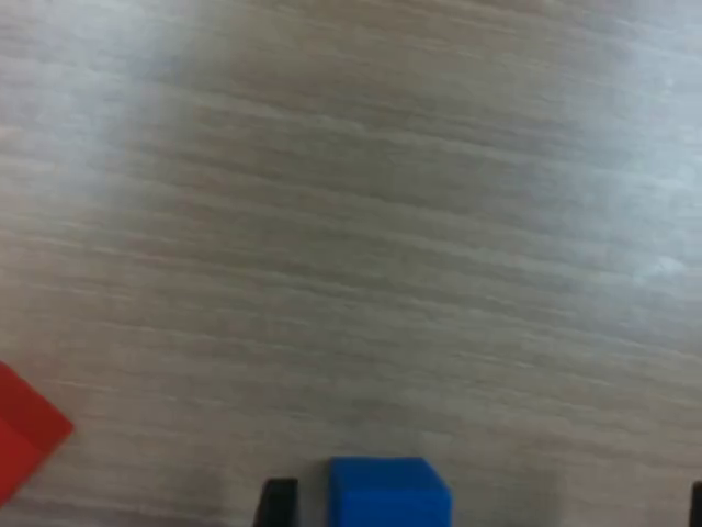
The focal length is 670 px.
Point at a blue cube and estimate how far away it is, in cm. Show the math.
Location: (391, 503)
Endpoints: (328, 491), (449, 491)
Span in the image = 449 - 328 = 121 px
Real span ≈ 2.9 cm
Distance from the camera = focal length * real span / span in the image = 670 * 2.9 / 121 = 16.1 cm
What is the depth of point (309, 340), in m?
0.171
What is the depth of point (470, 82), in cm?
17.5
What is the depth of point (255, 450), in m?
0.170
